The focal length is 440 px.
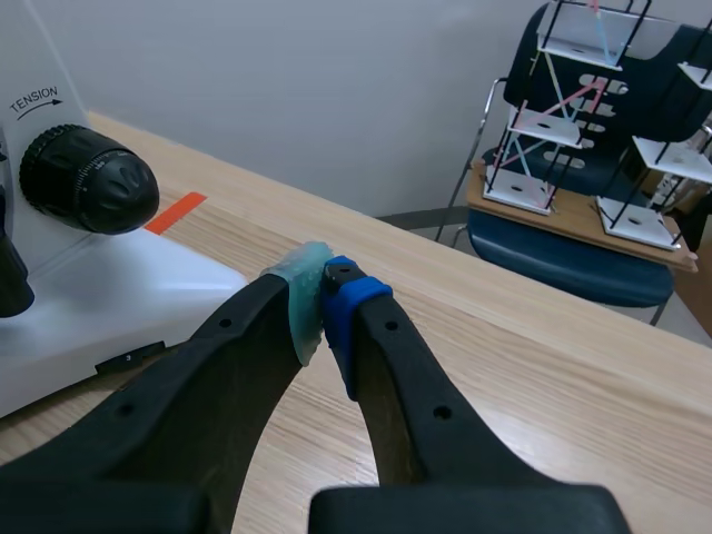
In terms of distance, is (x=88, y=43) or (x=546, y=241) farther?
(x=546, y=241)

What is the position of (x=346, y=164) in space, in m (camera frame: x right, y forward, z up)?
(-0.048, 1.256, 0.290)

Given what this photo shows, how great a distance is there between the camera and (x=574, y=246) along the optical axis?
1.017 m

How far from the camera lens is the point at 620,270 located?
3.203ft

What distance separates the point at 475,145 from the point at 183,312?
1.047 metres

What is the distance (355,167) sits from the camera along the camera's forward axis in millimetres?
1280

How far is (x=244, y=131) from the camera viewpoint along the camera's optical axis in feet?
3.446

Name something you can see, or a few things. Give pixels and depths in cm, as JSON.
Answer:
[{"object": "bigger coarse knob", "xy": [50, 156], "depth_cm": 22.9}]

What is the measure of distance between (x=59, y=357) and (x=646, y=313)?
118.1 centimetres

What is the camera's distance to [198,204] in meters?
0.445

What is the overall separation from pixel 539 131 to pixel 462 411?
3.425ft

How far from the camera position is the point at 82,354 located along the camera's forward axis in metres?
0.268

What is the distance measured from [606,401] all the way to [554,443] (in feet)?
0.220

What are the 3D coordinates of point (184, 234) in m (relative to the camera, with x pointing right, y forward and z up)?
(-0.169, 0.411, 0.029)

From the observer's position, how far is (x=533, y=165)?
1.196 m

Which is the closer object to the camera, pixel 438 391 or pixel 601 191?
pixel 438 391

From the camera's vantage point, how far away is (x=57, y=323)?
257mm

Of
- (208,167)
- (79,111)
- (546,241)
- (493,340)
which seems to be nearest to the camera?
(79,111)
